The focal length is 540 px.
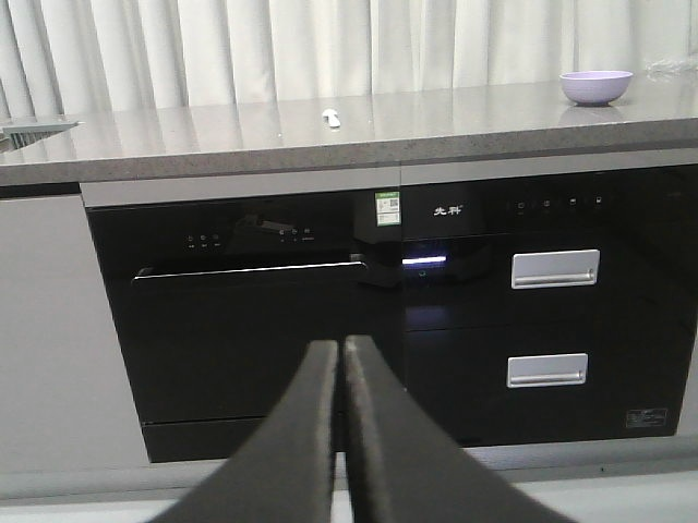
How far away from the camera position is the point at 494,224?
101.6 cm

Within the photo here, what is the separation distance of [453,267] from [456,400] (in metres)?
0.32

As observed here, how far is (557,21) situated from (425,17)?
0.36m

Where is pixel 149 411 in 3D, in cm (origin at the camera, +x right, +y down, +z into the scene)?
(-39.7, 36.6, 116.5)

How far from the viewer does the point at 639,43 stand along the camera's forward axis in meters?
1.49

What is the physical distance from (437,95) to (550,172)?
50.4 cm

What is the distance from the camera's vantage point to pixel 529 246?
1.03 m

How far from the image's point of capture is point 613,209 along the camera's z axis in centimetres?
100.3

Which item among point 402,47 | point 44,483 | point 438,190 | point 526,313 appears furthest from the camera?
point 402,47

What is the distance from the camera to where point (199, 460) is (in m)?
1.23

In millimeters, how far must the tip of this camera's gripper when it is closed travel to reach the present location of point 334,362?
18

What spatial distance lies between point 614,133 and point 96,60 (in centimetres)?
136.0

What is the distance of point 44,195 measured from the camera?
38.86 inches

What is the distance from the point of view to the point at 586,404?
3.854 feet

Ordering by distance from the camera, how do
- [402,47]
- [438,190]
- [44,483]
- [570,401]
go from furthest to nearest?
[402,47], [44,483], [570,401], [438,190]

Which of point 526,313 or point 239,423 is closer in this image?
point 526,313

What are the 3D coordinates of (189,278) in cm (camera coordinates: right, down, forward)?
(-28.0, 7.4, 103.4)

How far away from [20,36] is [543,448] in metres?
1.70

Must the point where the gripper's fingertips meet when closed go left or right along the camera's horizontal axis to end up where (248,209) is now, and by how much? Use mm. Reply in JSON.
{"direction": "left", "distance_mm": 164}

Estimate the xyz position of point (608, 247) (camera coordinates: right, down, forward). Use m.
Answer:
(0.514, 0.015, 1.033)

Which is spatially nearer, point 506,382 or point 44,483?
point 506,382

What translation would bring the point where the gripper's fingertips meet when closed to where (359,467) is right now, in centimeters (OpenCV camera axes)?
(0.4, 0.8, -2.9)

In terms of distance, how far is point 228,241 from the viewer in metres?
1.03

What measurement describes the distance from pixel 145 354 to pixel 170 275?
200 millimetres

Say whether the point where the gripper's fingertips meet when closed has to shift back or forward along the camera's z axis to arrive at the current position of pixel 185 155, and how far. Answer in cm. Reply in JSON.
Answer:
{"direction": "forward", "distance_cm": 84.1}

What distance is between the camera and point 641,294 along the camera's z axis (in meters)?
1.07

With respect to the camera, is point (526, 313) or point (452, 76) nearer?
point (526, 313)
